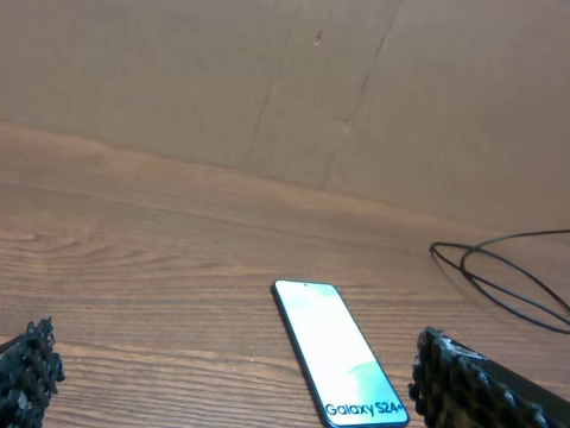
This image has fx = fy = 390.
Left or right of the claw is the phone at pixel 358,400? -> Right
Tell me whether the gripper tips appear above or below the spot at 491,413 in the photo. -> Above
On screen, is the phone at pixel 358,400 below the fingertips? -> Yes
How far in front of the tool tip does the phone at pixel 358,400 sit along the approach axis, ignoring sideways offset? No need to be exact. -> Approximately 14 cm
